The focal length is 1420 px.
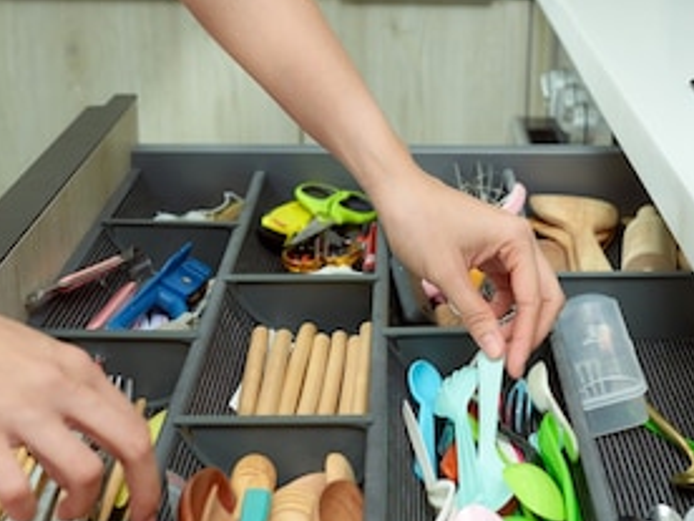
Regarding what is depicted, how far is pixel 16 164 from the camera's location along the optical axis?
2.16 metres

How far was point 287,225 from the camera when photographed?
117 centimetres

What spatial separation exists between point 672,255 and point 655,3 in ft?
1.92

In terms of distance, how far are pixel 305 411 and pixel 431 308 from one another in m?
0.18

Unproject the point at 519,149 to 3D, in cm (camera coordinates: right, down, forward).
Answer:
(15, -10, 122)

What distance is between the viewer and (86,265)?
108 centimetres

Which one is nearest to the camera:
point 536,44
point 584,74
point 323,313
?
point 323,313

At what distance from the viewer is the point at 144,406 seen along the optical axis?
893 mm

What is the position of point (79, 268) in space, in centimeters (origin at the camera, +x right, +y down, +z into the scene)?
(-20, 1, 108)

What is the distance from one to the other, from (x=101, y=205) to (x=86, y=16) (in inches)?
36.7

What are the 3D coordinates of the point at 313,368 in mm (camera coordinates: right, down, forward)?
(-22, 69, 918)

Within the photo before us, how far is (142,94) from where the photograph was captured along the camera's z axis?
6.83 ft

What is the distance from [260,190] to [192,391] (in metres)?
0.42

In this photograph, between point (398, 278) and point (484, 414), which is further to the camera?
point (398, 278)

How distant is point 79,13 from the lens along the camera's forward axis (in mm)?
2050

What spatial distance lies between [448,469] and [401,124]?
4.25 feet

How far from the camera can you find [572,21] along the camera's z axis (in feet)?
4.96

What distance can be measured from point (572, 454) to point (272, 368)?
9.0 inches

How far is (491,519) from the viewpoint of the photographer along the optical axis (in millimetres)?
724

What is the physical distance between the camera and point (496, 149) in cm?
122

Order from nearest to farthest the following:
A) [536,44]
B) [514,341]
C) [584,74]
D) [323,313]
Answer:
[514,341], [323,313], [584,74], [536,44]

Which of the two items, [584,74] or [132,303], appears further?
[584,74]

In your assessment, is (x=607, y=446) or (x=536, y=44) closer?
(x=607, y=446)
